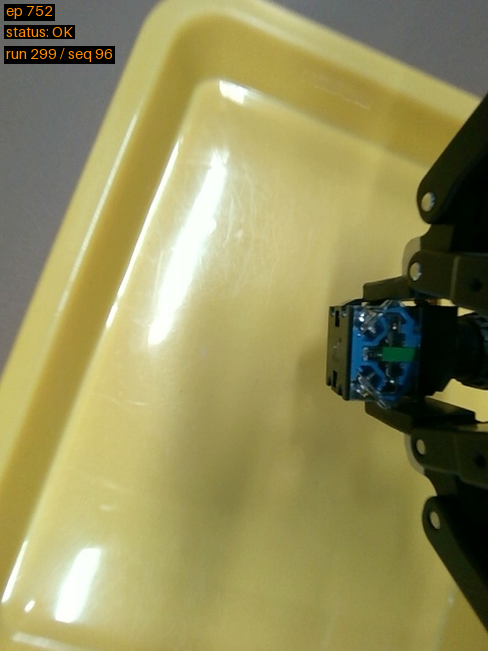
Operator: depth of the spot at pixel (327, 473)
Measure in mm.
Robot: around 199 mm
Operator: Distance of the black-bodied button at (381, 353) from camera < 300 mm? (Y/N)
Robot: Y
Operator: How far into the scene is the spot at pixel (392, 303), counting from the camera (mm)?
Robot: around 129 mm
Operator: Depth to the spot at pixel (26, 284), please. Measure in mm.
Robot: around 186 mm
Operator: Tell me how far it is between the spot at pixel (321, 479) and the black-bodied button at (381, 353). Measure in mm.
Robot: around 97 mm
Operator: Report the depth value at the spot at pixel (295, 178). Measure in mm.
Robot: around 203 mm
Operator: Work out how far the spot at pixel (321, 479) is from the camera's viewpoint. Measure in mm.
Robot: around 198 mm
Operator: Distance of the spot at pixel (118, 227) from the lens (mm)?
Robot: around 182 mm
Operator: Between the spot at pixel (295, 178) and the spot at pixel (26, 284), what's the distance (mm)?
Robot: around 142 mm
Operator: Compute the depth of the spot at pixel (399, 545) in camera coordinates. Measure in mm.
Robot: around 202 mm
